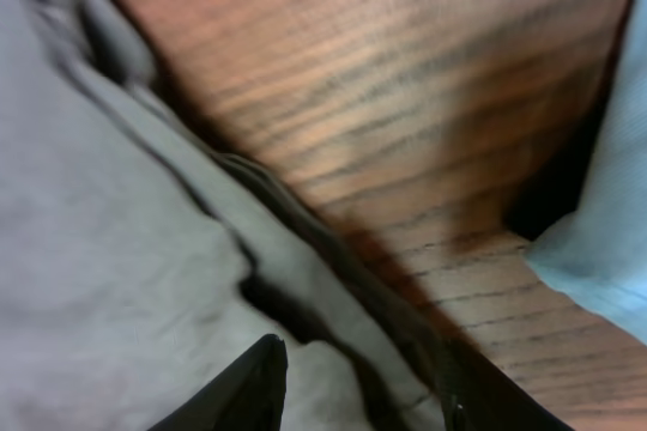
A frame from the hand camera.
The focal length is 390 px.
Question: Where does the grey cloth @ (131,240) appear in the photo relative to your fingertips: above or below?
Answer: Above.

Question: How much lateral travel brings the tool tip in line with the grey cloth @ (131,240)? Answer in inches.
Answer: left by 3.2

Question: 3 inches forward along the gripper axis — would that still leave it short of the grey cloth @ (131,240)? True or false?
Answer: False.

